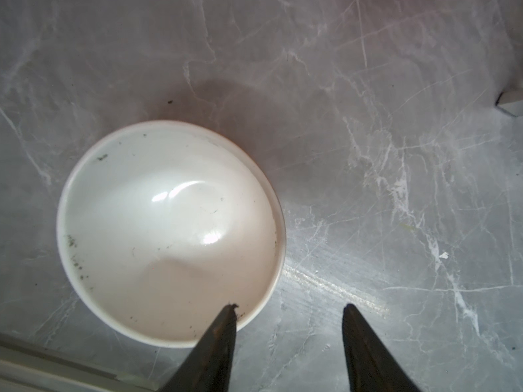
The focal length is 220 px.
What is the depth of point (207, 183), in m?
0.16
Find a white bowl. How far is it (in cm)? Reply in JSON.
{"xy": [169, 230], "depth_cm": 16.5}
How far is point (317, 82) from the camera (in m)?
0.16
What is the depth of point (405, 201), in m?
0.18
